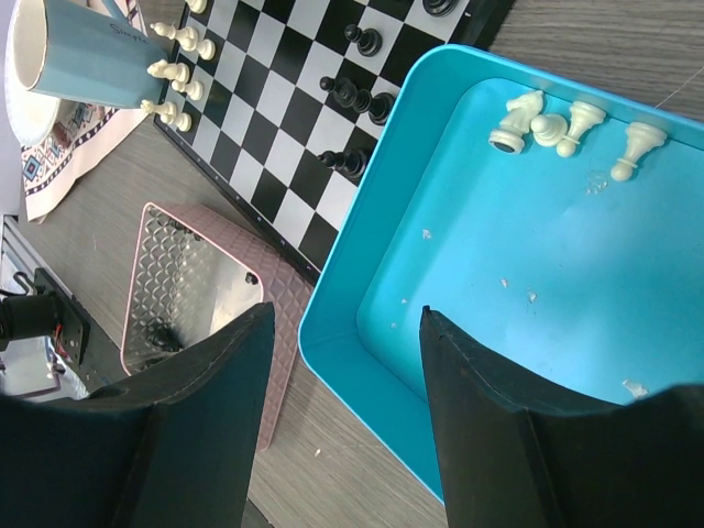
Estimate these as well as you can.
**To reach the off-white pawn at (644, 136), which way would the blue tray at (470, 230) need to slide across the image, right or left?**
right

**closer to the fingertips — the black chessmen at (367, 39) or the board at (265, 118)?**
black chessmen

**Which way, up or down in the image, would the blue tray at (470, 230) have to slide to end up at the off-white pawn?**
up

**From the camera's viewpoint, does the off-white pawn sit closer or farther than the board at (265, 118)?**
closer

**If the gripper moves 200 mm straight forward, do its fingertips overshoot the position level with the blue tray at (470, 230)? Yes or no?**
yes

